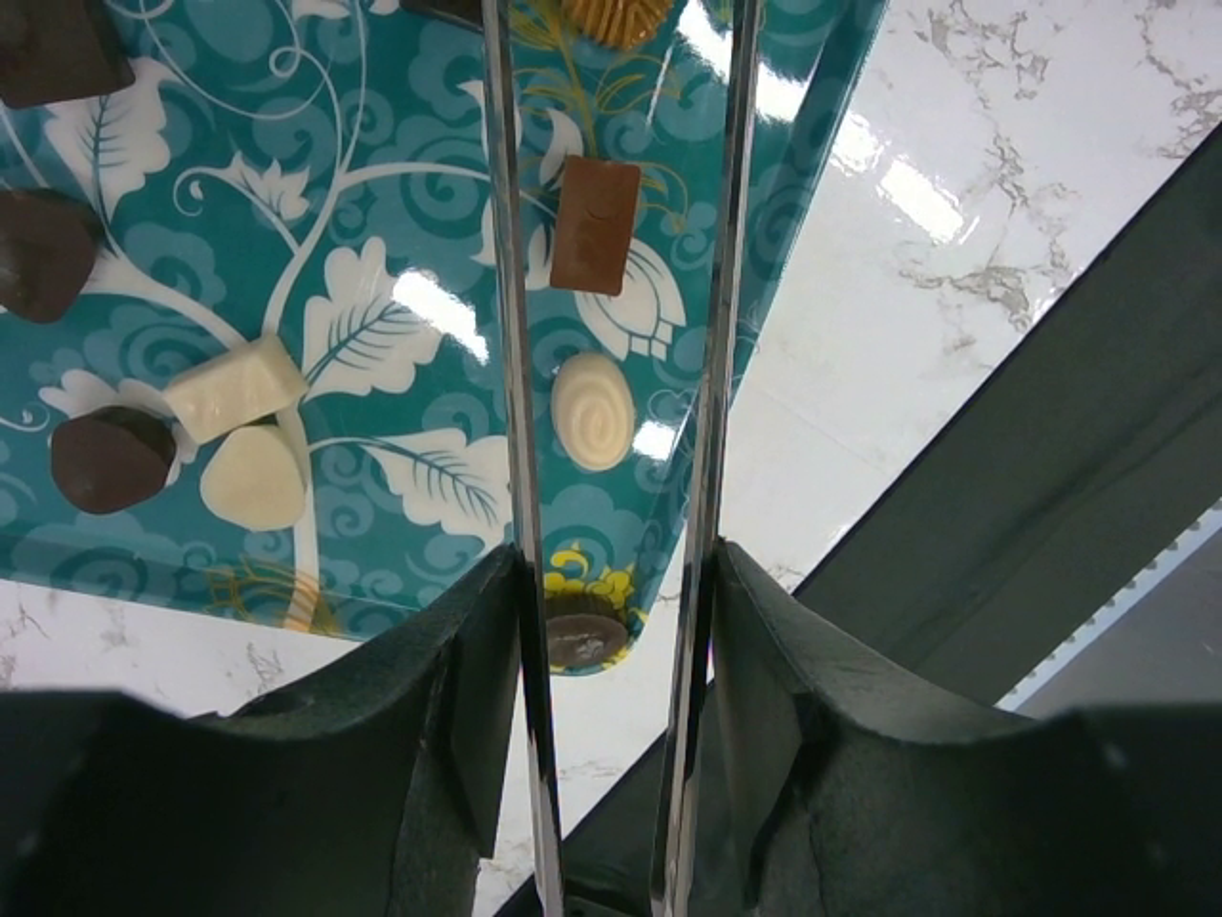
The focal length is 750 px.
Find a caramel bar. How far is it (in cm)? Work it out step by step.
Position in the image: (596, 226)
Edges: (585, 290), (603, 162)
Size in the image = √((603 - 585)² + (290 - 162)²) = 129 px
Actual size ≈ 3.4 cm
Distance from the camera = focal length × actual size / size in the image = 750 × 3.4 / 129 = 19.8 cm
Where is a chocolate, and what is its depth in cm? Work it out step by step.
Position in the image: (233, 388)
Edges: (175, 418), (292, 362)
Size in the image = √((292 - 175)² + (418 - 362)²) = 130 px
Actual size ≈ 3.7 cm
Distance from the camera = focal length × actual size / size in the image = 750 × 3.7 / 130 = 21.3 cm
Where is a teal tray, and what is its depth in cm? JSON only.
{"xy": [380, 115], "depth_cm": 20.1}
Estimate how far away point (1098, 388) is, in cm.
26.3
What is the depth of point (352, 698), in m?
0.073
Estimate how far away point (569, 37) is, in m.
0.197
